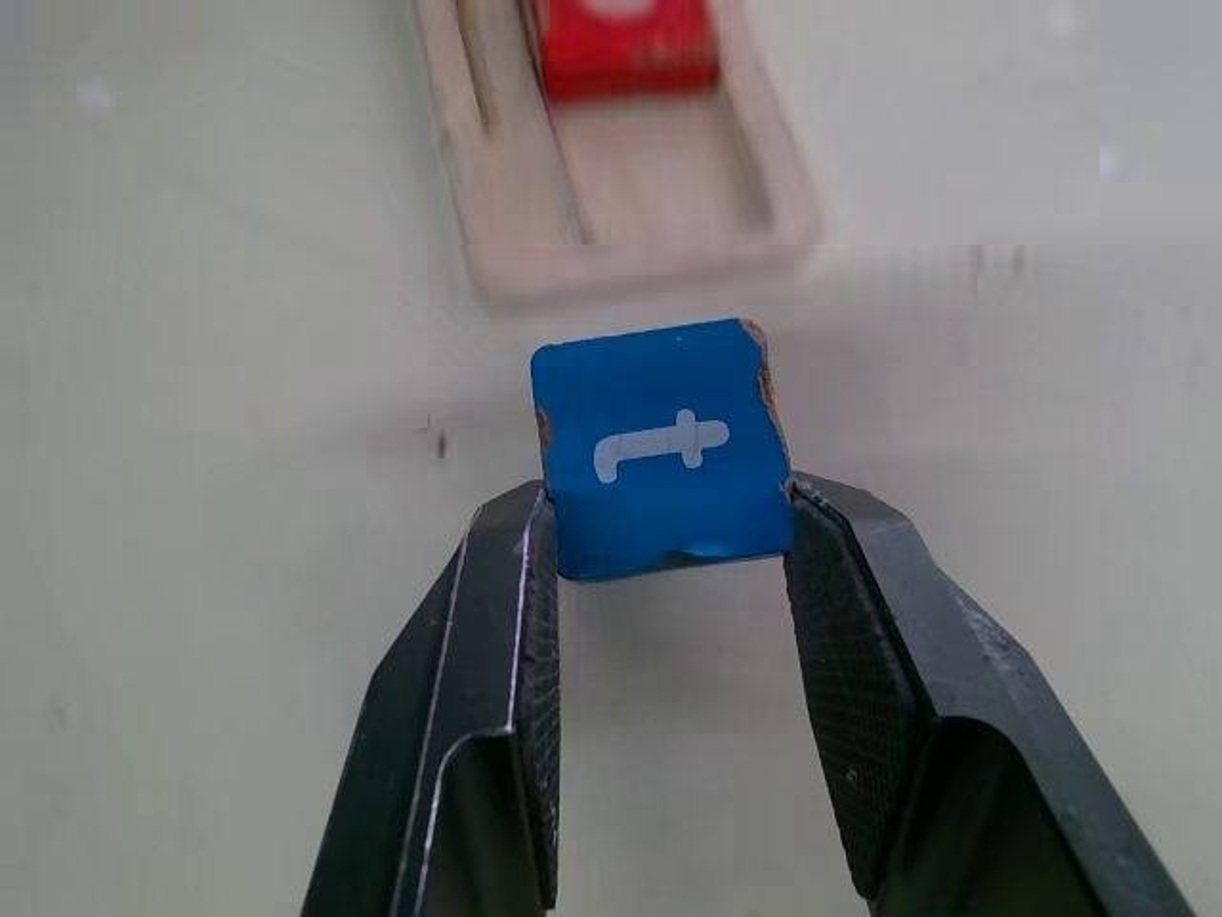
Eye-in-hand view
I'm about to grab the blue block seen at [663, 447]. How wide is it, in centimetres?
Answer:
3.1 centimeters
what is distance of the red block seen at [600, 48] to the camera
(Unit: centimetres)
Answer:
13.4 centimeters
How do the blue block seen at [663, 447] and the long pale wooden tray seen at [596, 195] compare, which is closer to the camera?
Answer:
the blue block
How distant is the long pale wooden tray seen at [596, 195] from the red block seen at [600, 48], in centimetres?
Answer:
2.7 centimeters
